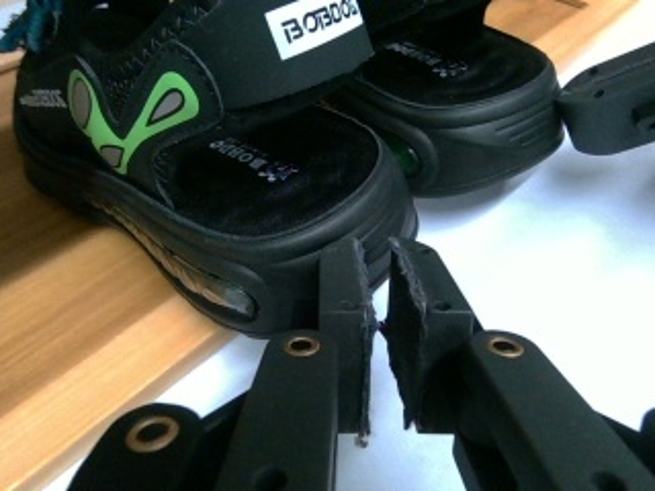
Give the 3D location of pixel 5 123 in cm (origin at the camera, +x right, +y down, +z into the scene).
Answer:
(-15.1, -5.7, 20.9)

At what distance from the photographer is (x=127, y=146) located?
0.095 m

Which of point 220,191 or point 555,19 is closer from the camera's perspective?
point 220,191

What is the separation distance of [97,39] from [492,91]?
0.323ft

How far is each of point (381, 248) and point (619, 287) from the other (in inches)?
3.80

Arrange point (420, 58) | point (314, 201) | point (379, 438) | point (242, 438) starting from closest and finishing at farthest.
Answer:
point (242, 438)
point (314, 201)
point (379, 438)
point (420, 58)

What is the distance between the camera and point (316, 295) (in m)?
0.094

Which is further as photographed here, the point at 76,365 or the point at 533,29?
the point at 533,29

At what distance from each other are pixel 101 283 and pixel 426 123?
0.117 m

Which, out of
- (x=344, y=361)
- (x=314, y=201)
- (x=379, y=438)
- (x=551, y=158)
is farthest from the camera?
(x=551, y=158)

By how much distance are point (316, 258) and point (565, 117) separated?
0.101 meters

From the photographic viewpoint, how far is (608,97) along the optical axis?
129mm

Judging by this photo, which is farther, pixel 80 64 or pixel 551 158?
pixel 551 158

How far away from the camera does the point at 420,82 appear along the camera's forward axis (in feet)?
0.448

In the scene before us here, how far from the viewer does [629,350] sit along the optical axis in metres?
0.132

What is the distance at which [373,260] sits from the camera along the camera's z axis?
0.101m

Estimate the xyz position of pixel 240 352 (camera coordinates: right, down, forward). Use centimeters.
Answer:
(-2.7, 3.3, 13.8)

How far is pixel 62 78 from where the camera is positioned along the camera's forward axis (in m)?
0.100

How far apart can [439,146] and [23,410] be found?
13.6 cm

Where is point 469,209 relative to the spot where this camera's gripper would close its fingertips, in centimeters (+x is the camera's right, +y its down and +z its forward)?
(4.3, -2.1, 5.6)

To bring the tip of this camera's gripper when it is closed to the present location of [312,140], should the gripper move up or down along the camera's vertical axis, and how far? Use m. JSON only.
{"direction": "up", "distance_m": 0.035}

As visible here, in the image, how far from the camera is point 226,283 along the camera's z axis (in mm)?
95

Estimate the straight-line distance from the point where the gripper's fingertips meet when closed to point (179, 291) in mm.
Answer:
60

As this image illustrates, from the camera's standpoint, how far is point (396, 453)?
0.387 feet

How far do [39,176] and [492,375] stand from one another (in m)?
0.163

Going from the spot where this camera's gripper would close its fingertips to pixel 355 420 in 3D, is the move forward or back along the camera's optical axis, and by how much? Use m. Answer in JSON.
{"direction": "back", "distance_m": 0.038}

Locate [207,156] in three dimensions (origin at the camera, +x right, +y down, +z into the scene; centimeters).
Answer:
(-3.1, -2.3, 11.4)
